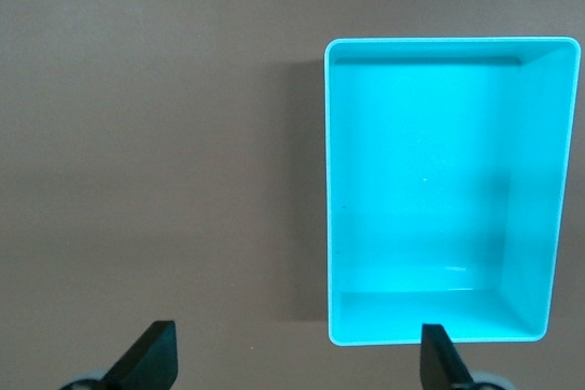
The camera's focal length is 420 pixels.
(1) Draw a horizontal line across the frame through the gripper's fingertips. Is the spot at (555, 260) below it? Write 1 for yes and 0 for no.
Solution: 0
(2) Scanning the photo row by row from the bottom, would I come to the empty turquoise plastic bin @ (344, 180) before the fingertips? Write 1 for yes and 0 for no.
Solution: 0
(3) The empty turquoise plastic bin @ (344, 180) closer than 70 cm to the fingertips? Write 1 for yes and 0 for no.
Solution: 1
